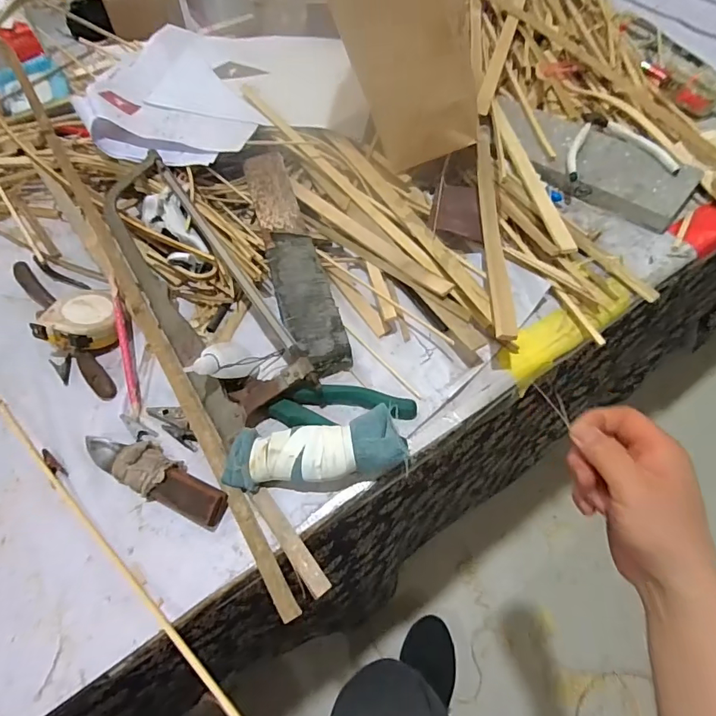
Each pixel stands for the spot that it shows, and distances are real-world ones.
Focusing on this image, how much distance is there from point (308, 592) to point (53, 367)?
34.8cm

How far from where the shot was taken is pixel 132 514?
1.304 ft

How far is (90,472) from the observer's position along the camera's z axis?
421 mm

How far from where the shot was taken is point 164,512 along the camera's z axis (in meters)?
0.404

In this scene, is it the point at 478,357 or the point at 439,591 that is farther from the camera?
the point at 439,591

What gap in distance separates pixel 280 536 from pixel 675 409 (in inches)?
52.48

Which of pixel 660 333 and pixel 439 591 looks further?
pixel 439 591

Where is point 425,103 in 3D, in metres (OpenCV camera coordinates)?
(0.073, -0.274, 0.504)

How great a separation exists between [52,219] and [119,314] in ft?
0.849

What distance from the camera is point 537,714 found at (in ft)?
3.011

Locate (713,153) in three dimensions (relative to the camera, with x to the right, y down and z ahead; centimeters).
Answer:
(44.1, -25.4, 58.0)

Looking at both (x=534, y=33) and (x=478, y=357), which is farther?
(x=534, y=33)

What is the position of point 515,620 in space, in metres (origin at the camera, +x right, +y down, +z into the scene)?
(0.335, 0.556, 0.991)

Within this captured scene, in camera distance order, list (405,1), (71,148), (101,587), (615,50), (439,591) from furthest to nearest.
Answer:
(439,591)
(615,50)
(71,148)
(405,1)
(101,587)

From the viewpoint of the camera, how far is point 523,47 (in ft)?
2.478

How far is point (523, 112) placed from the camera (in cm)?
64.9

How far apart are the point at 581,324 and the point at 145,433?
44.0 cm

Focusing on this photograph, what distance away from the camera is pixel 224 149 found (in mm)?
591

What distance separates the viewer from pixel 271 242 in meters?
0.529

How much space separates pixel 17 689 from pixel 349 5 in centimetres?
63.6

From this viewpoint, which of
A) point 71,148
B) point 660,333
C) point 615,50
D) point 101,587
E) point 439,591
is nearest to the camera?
point 101,587

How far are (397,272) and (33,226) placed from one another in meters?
0.483

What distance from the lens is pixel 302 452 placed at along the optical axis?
0.381 meters
